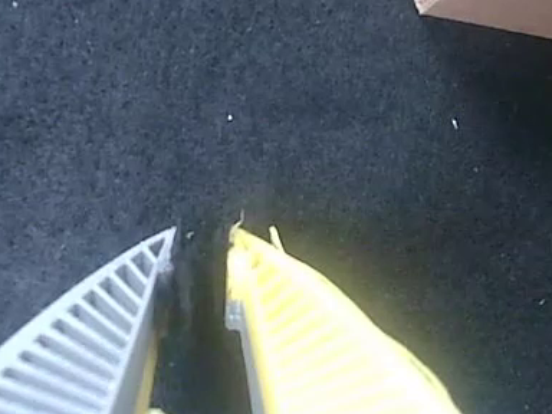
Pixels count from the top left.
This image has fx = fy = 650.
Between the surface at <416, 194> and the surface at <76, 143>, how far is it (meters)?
~0.072 meters
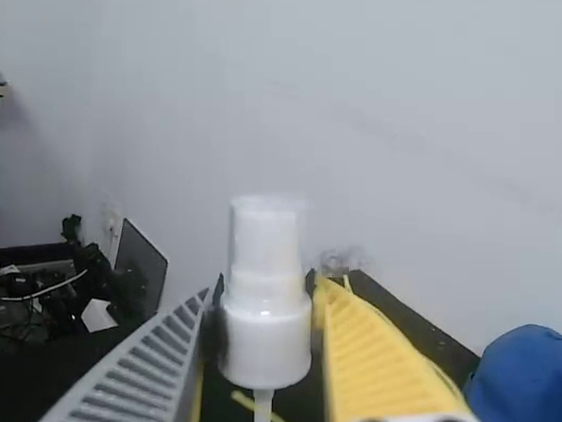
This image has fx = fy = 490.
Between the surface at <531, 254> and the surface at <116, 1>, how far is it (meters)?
~1.245 meters
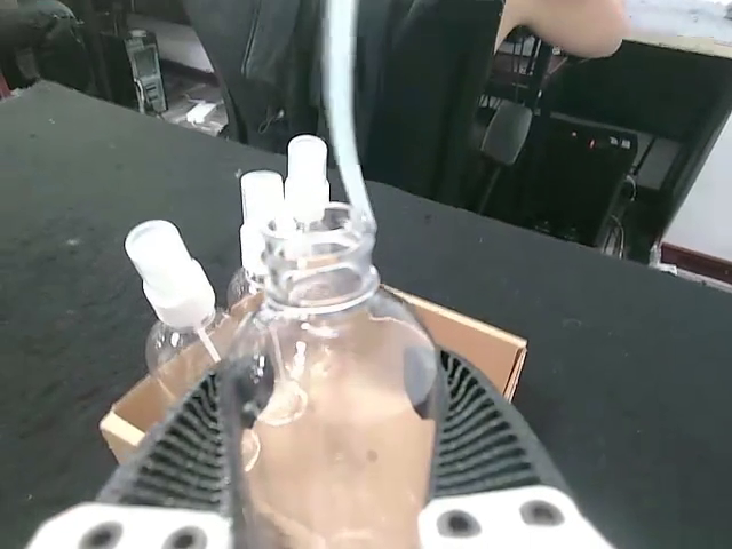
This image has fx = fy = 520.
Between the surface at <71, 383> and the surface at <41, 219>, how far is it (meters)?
~0.178 meters
